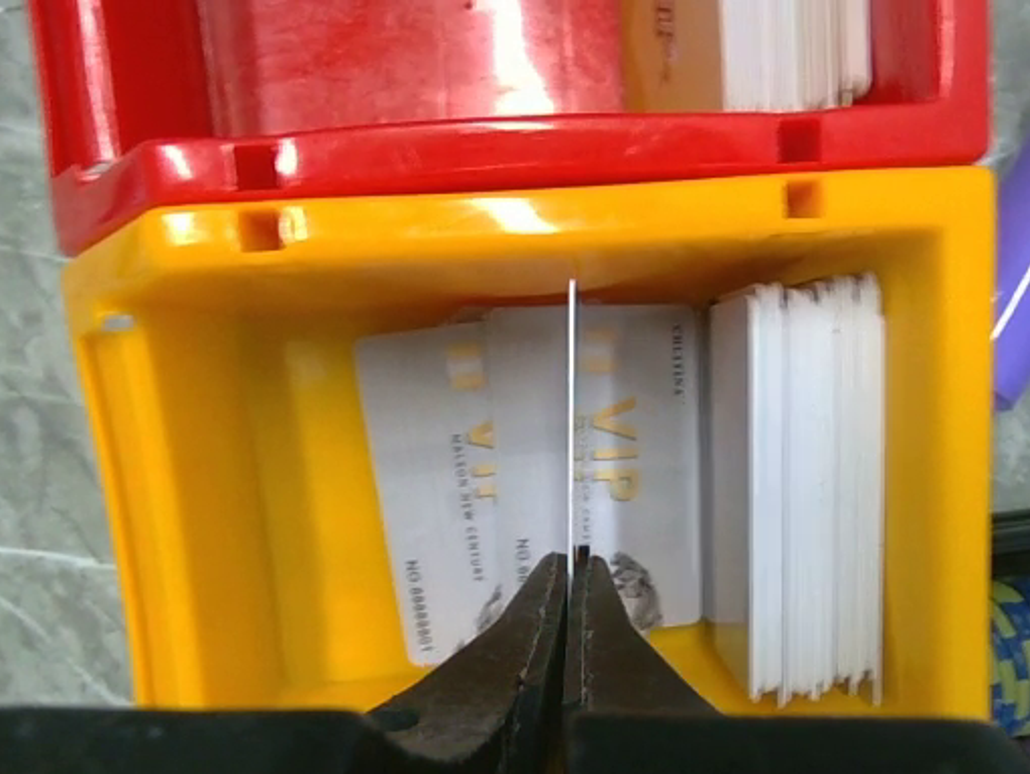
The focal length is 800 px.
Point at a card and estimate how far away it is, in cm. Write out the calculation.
Pixel: (421, 378)
Edges: (379, 503), (495, 487)
Size in pixels = sqrt((495 - 379)^2 + (503 - 487)^2) = 117 px
Real size: about 3.0 cm
Depth = focal length * real size / size in pixels = 800 * 3.0 / 117 = 20.5 cm
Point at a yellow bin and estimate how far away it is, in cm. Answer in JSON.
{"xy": [211, 601], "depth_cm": 17.3}
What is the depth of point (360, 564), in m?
0.209
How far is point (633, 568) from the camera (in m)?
0.210
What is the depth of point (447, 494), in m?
0.202
